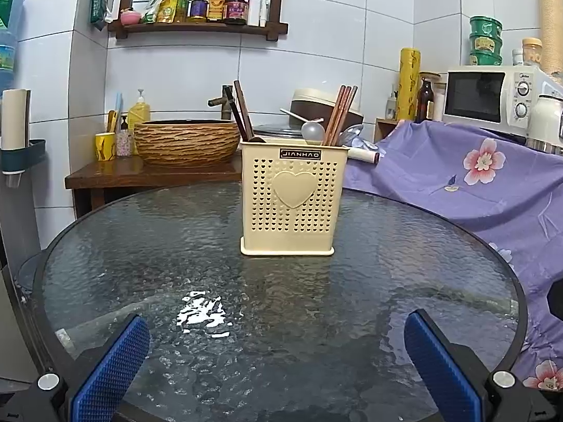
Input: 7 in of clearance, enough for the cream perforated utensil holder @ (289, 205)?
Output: Yep
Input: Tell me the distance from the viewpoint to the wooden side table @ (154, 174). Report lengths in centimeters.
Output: 91.1 cm
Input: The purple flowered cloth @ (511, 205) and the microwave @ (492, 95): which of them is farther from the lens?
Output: The microwave
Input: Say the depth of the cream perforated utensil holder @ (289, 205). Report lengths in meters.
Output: 0.424 m
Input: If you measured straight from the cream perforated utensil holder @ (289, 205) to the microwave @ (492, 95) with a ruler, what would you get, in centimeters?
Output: 96.4 cm
